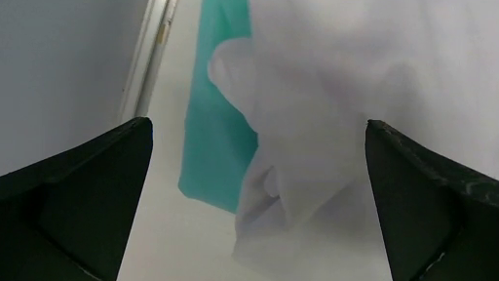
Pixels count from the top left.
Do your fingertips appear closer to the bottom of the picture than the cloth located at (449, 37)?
Yes.
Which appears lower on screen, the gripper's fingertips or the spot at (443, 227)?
In the image, the spot at (443, 227) appears lower than the gripper's fingertips.
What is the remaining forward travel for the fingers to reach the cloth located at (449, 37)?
Roughly 2.0 in.
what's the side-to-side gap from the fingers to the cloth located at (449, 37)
Roughly 3.6 in right.
